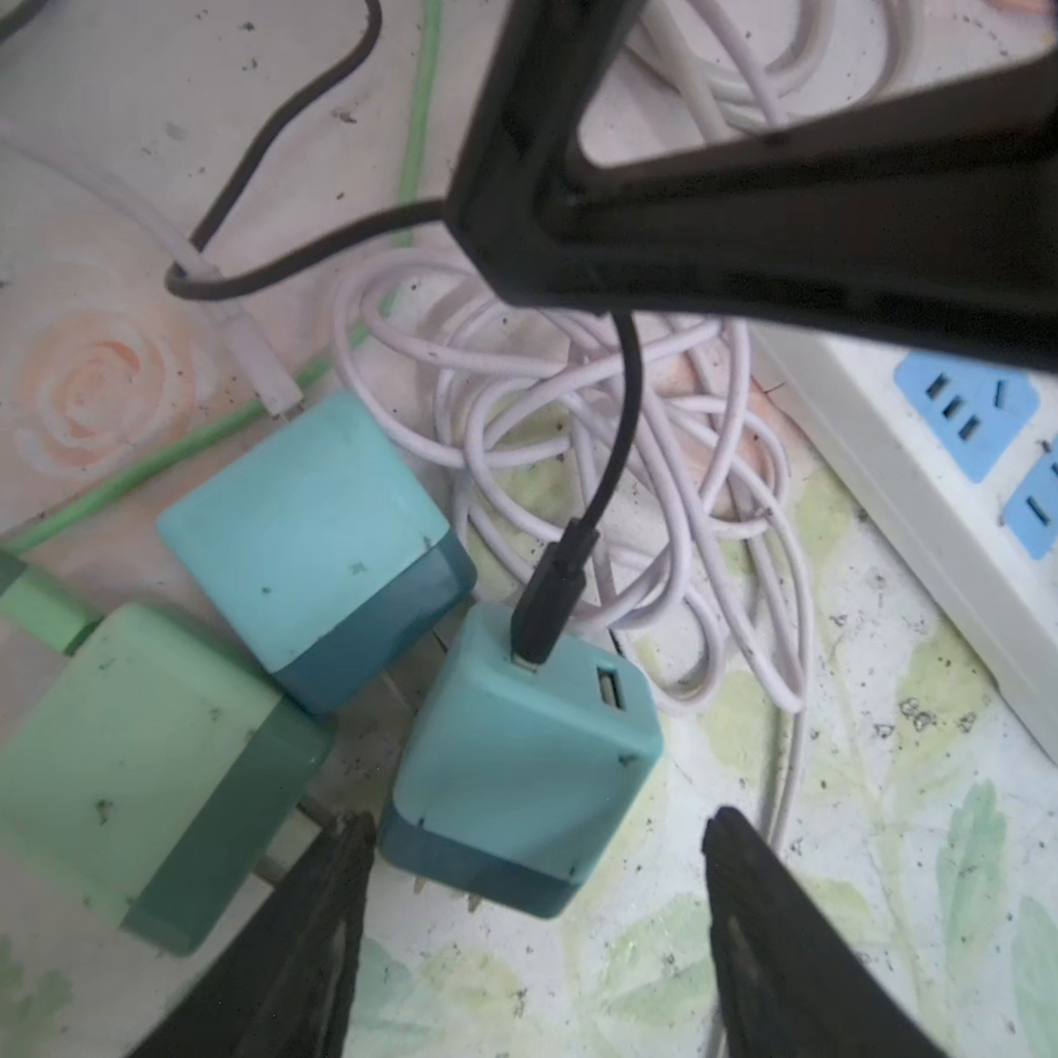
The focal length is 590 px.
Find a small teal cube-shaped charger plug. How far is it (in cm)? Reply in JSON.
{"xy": [521, 758], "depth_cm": 10.4}
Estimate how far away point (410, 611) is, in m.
0.116
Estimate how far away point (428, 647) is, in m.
0.139
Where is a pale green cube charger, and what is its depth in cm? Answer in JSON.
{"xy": [144, 771], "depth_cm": 10.2}
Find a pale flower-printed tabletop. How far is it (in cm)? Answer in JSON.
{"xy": [953, 917], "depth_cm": 16.1}
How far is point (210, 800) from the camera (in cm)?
10.4
